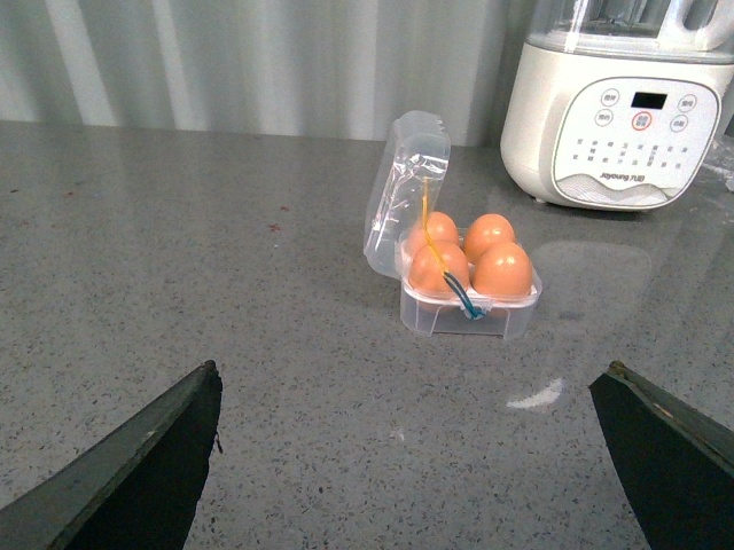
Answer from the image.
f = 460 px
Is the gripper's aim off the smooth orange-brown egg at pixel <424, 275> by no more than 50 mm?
No.
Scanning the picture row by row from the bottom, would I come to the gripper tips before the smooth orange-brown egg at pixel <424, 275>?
Yes.
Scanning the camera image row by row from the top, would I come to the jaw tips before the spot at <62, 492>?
Yes.
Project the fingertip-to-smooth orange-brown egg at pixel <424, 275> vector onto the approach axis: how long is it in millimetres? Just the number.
198
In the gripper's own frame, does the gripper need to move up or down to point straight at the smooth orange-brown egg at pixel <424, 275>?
down
